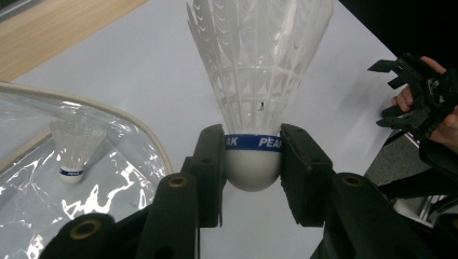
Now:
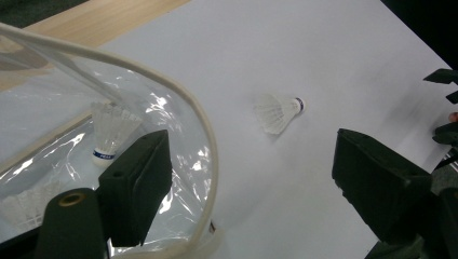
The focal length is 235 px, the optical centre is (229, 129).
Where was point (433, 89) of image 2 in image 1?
[378, 75]
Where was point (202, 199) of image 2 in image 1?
hidden
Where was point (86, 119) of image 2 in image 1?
[46, 138]
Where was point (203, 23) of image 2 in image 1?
[159, 26]
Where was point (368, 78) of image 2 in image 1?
[322, 68]
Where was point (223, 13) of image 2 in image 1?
[178, 14]
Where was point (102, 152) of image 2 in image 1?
[69, 170]
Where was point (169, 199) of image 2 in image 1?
[142, 205]
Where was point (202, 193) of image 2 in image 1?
hidden
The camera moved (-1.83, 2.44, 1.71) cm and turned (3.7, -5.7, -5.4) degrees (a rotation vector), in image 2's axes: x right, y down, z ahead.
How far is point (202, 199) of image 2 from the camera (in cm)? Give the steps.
Same point in image 1: hidden, so can't triangulate
Estimated depth ≈ 32.4 cm
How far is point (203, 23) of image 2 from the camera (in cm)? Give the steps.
Same point in image 1: (159, 26)
Lens distortion: small
Corrected for the turn = (159, 26) rotated by (-3.7, 5.7, 5.4) degrees = (194, 41)
Shift in y = 41 − 23 = 18 px
Pixels from centre = 41 − 129 = -88 px
Depth = (focal length × move down − pixels from centre × move ahead) / shift = (235 × 2.44 − (-88) × 1.71) / 18 = (573.4 − (-150.48)) / 18 = 723.88 / 18 = 40.2 cm
